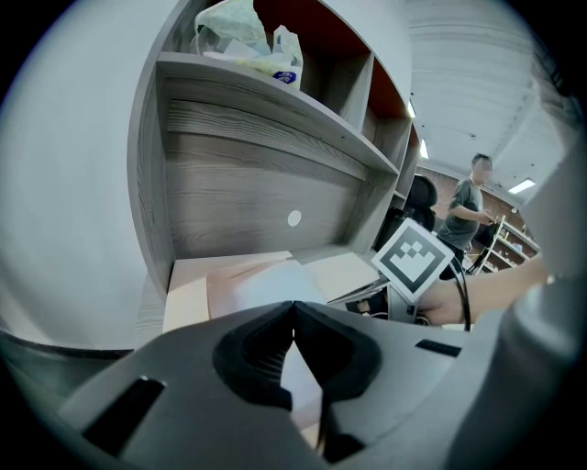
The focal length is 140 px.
Looking at this photo, what's the depth of the spot at pixel column 187, row 183?
Approximately 209 mm.
Find the depth of the spot at pixel column 383, row 314.
I'd estimate 137 mm.
Calculate the distance from the spot at pixel column 303, row 243 to the spot at pixel column 182, row 321.
About 391 mm, straight-line.
Report the depth value at the spot at pixel column 361, row 133.
Roughly 389 mm.
How far into the scene is the spot at pixel column 303, row 243, counting from the camera?
Roughly 470 mm.
distance from camera to the spot at pixel column 182, row 321?
The spot at pixel column 182, row 321 sits about 126 mm away.
